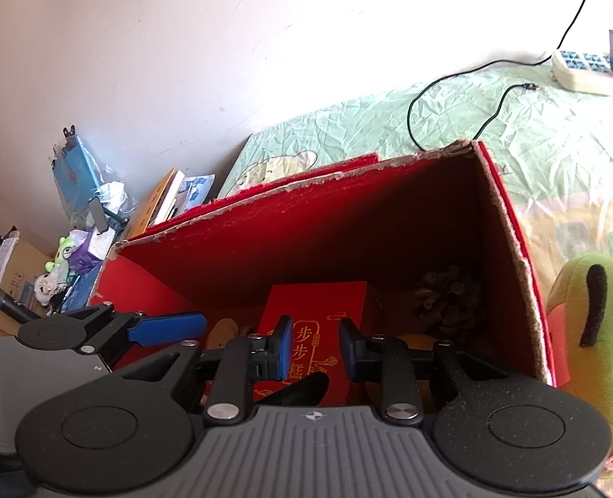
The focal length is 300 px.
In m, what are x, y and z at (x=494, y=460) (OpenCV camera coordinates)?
(0.033, 0.038, 0.037)

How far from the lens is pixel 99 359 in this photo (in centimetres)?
10.5

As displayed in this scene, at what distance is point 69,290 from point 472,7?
3.624 feet

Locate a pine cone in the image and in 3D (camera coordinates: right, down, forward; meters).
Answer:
(449, 297), at (0.091, 0.031, 0.179)

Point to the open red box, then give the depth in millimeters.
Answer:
(514, 236), 88 millimeters

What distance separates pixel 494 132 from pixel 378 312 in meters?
0.26

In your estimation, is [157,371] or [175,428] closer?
[175,428]

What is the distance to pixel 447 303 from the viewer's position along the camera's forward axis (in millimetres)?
177

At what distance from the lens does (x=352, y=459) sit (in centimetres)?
4.3

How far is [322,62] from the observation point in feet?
1.44

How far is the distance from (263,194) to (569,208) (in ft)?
0.86

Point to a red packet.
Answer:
(314, 305)

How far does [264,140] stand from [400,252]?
1.363 ft

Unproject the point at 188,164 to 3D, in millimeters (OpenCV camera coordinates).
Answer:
(-281, -200, 669)

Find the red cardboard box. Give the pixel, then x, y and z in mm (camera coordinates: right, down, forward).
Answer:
[354, 236], at (30, -8, 189)

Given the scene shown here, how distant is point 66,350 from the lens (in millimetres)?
103

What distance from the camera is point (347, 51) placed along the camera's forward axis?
415 millimetres

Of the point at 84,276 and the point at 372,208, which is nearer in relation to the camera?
the point at 372,208

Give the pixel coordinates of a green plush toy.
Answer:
(591, 334)

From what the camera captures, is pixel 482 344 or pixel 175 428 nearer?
pixel 175 428

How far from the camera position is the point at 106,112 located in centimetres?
55.5

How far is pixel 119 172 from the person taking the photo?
0.71 meters
